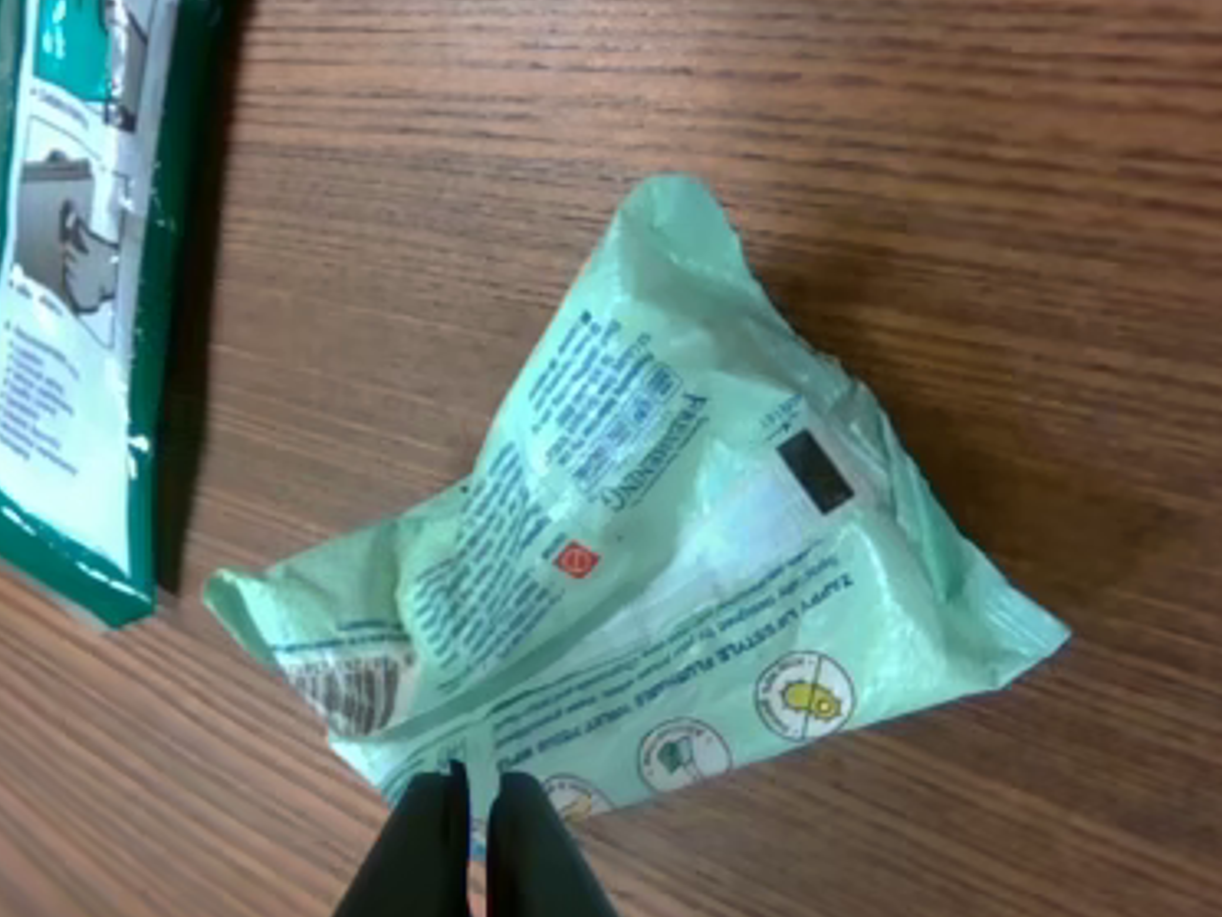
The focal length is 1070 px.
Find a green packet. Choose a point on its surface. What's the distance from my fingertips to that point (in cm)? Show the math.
Where the fingertips would meet: pixel (473, 823), depth: about 9.5 cm
Green packet: pixel (694, 593), depth: about 14.6 cm
Forward = object depth - fingertip depth = 14.6 - 9.5 = 5.1 cm
Right of the fingertips: about 3.0 cm
Down from the fingertips: about -1.3 cm
Straight-line distance = sqrt(forward^2 + right^2 + down^2) = sqrt(5.1^2 + 3.0^2 + (-1.3)^2) = 6.1 cm
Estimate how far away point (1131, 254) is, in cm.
13.3
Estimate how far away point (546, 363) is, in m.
0.148
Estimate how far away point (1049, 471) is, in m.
0.144
